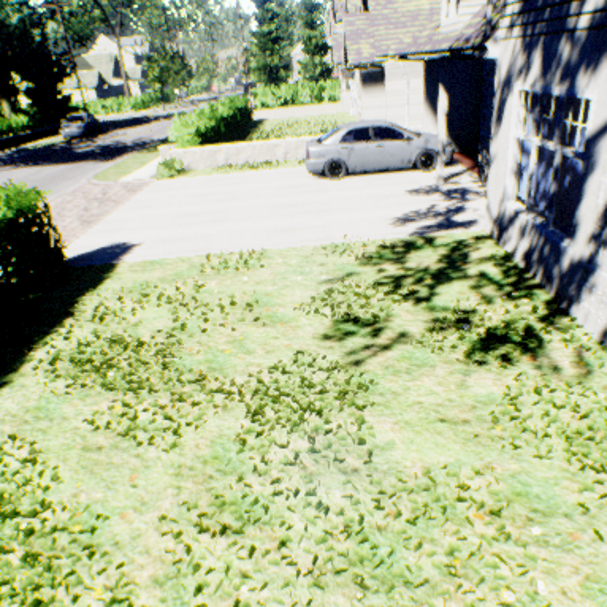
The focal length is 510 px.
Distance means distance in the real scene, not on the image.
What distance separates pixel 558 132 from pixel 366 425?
5231mm

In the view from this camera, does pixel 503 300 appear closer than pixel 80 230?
Yes

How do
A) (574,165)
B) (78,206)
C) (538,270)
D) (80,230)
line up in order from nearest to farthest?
1. (574,165)
2. (538,270)
3. (80,230)
4. (78,206)

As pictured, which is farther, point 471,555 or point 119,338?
point 119,338

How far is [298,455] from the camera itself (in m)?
5.05

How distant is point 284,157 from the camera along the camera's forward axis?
22143mm

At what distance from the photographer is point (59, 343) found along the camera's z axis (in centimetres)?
810

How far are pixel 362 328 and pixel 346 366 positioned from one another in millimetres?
1081

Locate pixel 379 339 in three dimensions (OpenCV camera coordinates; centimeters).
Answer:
(108, 54, 713)

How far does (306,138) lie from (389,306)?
609 inches

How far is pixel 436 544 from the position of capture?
391 centimetres

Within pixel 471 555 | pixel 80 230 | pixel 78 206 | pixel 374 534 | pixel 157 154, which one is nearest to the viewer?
pixel 471 555

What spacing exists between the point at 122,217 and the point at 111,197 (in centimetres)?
345

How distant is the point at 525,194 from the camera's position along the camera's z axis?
955 centimetres

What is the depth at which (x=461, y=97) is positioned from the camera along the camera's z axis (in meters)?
19.3

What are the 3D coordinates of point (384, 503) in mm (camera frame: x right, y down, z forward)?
(729, 1796, 4371)

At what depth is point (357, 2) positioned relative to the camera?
34936 mm

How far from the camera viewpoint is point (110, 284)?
10.4 meters

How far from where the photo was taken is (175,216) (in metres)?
15.0

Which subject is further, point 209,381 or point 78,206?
point 78,206

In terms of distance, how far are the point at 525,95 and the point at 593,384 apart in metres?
5.64

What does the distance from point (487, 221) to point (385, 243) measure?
86.2 inches

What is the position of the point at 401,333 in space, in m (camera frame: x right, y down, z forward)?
(1.42, 0.45, 7.24)
